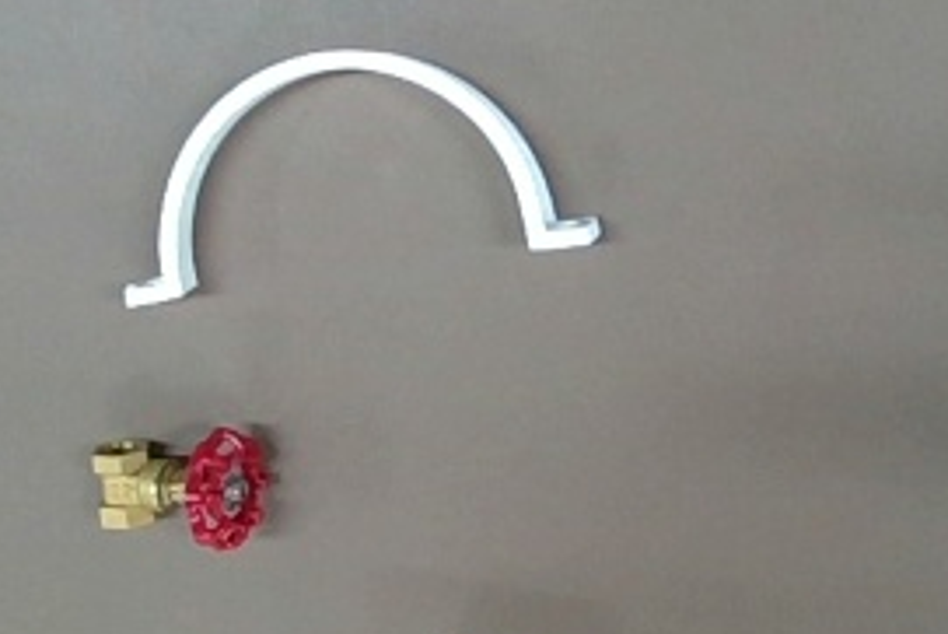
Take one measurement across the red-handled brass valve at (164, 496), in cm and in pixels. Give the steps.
Physical span ≈ 7.3 cm
Opposite edges: (104, 504), (271, 482)
Span in the image = √((271 - 104)² + (504 - 482)²) = 168 px
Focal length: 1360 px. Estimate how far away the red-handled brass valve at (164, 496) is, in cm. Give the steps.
Distance from the camera = focal length · physical span / span in the image = 1360 · 7.3 / 168 = 59.1 cm
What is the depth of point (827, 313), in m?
0.570
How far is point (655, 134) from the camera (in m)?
0.560
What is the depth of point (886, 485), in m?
0.583
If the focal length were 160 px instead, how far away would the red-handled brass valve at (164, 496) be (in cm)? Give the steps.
Distance from the camera = focal length · physical span / span in the image = 160 · 7.3 / 168 = 7.0 cm
